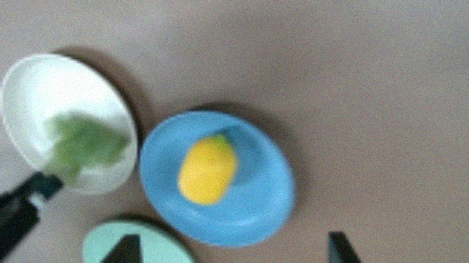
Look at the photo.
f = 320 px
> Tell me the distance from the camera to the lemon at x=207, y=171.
335 millimetres
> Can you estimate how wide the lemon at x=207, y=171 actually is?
58 millimetres
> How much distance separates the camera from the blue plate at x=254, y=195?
411 millimetres
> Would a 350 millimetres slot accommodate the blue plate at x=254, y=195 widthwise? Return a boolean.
true
